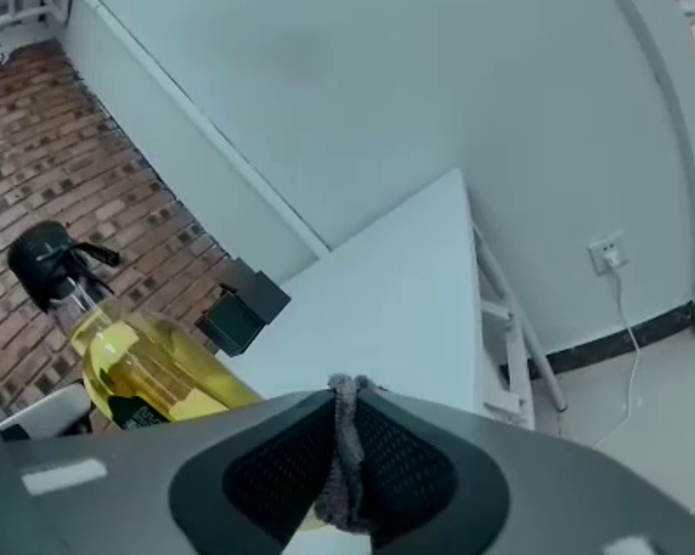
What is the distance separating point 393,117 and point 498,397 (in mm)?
496

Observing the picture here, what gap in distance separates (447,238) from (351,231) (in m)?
0.404

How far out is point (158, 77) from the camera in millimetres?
547

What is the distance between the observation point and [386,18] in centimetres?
33.7

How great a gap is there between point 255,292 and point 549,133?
2.167 feet

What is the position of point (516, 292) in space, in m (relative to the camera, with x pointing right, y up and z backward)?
(0.416, -0.041, -0.583)

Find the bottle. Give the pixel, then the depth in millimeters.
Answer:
[144, 362], 97 millimeters

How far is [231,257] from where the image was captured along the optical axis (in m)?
0.950

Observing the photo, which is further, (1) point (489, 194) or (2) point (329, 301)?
(1) point (489, 194)

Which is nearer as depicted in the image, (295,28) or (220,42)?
(295,28)

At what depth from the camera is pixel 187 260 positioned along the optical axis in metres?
0.836

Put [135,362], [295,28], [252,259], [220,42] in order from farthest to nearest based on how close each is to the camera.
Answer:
1. [252,259]
2. [220,42]
3. [295,28]
4. [135,362]

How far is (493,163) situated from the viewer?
0.434 meters

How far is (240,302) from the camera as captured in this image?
552 millimetres

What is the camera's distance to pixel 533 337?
0.510 m

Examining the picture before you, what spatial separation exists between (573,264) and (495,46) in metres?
0.476

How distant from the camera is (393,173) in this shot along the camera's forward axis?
1.734 ft

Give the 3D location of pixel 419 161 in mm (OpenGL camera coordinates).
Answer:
(146, 234, -490)
